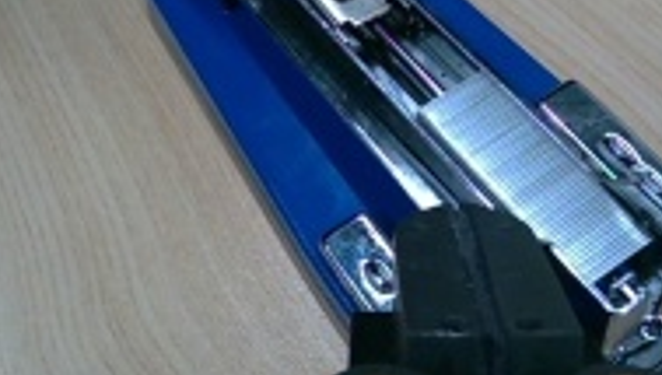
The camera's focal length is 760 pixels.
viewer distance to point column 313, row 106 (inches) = 5.3
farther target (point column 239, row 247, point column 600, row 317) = point column 239, row 247
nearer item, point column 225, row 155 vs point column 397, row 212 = point column 397, row 212
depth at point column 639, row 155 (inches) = 4.7
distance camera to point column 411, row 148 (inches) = 4.8
